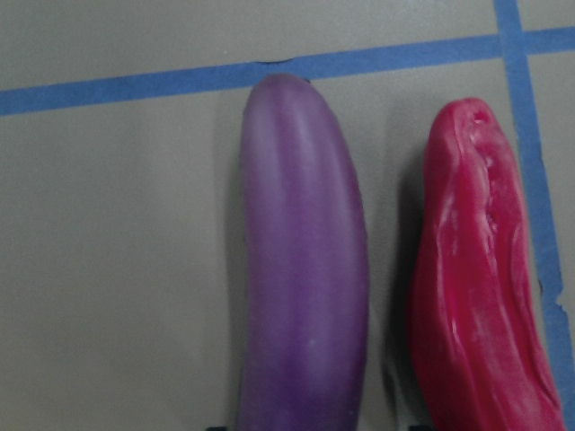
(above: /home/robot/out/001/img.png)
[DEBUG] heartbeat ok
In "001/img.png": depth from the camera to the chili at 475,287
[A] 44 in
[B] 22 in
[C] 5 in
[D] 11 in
C
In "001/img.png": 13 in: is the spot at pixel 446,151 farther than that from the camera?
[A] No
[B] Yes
A
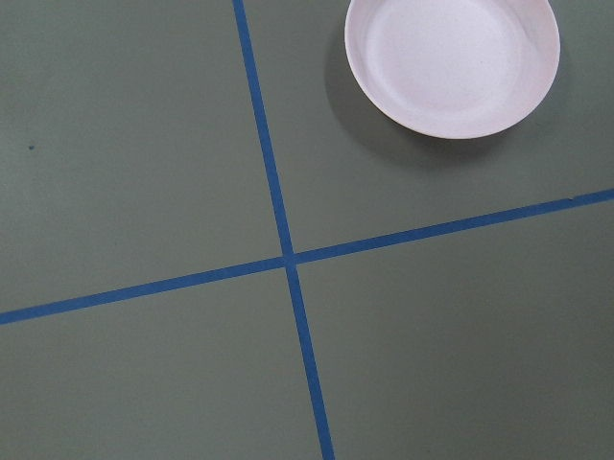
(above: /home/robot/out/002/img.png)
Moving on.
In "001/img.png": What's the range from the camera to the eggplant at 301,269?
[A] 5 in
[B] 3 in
A
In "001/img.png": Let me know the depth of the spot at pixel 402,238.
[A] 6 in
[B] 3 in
A
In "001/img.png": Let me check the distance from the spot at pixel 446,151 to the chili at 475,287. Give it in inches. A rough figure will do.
2 in
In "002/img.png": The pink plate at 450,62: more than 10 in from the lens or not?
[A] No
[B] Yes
B
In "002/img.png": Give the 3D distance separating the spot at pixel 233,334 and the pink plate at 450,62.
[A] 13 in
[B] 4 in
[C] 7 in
A
